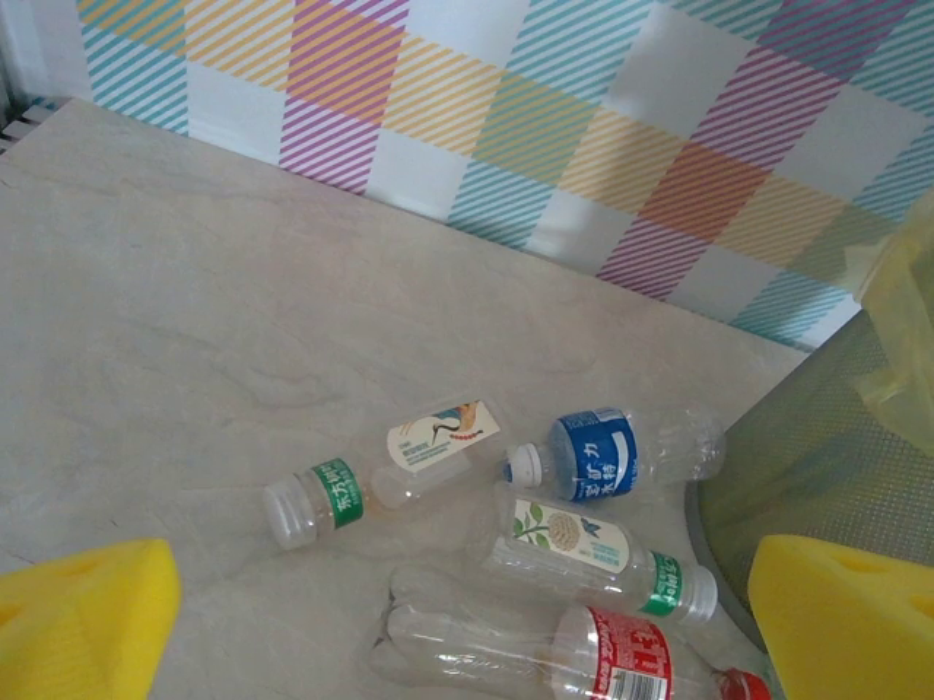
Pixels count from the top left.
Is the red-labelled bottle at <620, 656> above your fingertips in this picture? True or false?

False.

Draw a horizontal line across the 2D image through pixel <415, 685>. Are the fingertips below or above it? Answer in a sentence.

The fingertips appear above pixel <415, 685> in the 2D image.

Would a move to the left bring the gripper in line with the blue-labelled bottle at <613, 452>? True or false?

false

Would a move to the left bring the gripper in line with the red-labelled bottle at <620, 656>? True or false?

false

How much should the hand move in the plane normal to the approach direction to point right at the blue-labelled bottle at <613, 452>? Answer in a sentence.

The alignment correction needed for the blue-labelled bottle at <613, 452> in the gripper frame is 10.8 cm right and 16.7 cm down.

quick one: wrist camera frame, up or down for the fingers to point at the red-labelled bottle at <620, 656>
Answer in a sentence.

In the gripper's camera frame, the direction toward the red-labelled bottle at <620, 656> is down.

